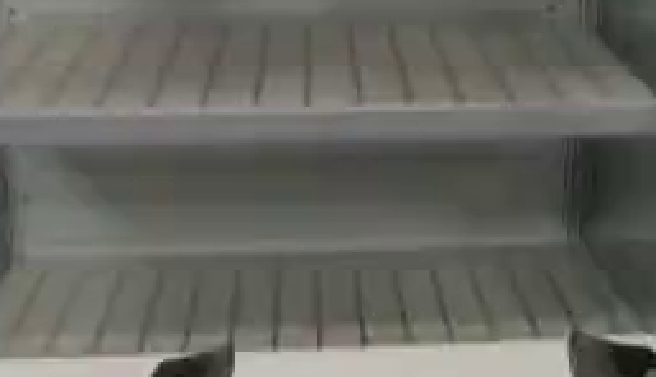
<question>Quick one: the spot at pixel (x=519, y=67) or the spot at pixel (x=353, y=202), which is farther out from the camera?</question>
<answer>The spot at pixel (x=353, y=202)</answer>
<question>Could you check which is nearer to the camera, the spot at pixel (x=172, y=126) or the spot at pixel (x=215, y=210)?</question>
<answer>The spot at pixel (x=172, y=126)</answer>
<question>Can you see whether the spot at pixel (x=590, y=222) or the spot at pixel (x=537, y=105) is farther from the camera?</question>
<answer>The spot at pixel (x=590, y=222)</answer>
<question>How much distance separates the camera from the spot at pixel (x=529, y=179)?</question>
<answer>1.33m</answer>
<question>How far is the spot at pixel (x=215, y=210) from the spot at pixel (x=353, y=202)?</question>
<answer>0.22m</answer>
